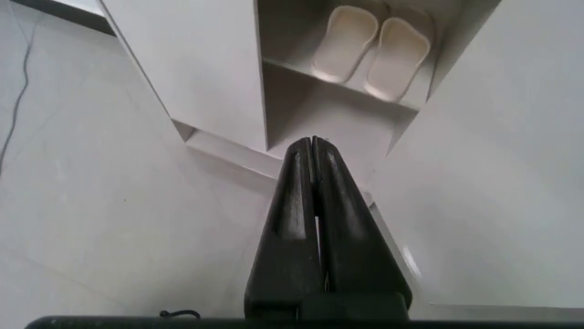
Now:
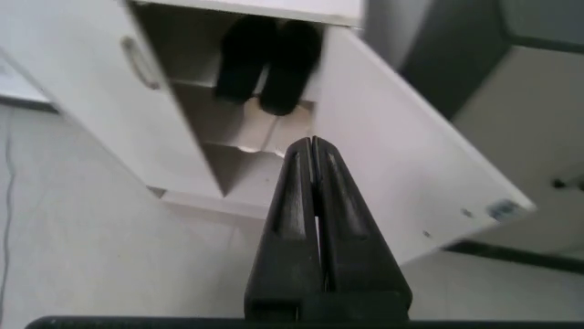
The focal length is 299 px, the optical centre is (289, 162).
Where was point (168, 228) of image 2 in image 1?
[187, 178]
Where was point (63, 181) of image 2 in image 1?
[79, 103]
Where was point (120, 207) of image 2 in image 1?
[137, 144]
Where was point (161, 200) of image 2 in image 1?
[186, 144]
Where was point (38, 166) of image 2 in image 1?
[56, 82]
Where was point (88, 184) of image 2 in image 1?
[107, 111]
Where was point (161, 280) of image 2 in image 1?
[167, 239]
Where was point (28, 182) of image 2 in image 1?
[42, 97]
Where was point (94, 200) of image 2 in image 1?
[109, 130]
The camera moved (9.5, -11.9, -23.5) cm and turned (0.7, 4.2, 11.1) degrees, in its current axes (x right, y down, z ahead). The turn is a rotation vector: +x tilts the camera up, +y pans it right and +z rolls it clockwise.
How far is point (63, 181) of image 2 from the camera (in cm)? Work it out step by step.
In image 1: (79, 103)
Lens distortion: small
Corrected for the turn = (79, 103) rotated by (-0.7, -4.2, -11.1) degrees = (37, 149)
Shift in y = 149 - 181 = -32 px
Pixels from centre = 149 - 162 = -13 px
Depth = (focal length * move down - pixels from centre * move ahead) / shift = (299 * (-11.9) - (-13) * (-23.5)) / (-32) = (-3558.1 - 305.5) / (-32) = -3863.6 / (-32) = 120.7 cm
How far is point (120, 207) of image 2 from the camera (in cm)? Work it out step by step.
In image 1: (137, 144)
Lens distortion: small
Corrected for the turn = (137, 144) rotated by (-0.7, -4.2, -11.1) degrees = (108, 180)
Shift in y = 180 - 207 = -27 px
Pixels from centre = 180 - 162 = 18 px
Depth = (focal length * move down - pixels from centre * move ahead) / shift = (299 * (-11.9) - 18 * (-23.5)) / (-27) = (-3558.1 - (-423)) / (-27) = -3135.1 / (-27) = 116.1 cm
